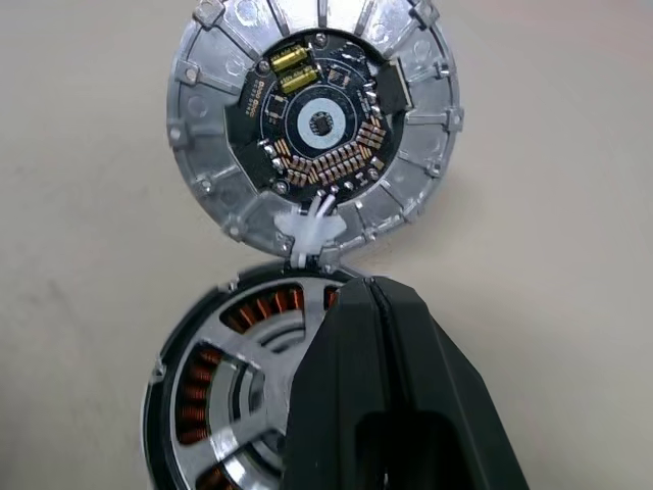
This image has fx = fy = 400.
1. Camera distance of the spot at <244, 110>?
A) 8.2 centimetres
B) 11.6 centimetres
B)
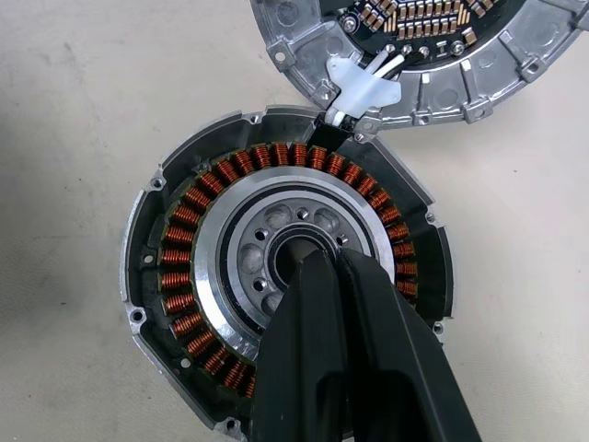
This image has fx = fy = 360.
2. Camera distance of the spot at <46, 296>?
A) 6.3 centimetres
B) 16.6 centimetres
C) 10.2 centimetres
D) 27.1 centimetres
C)
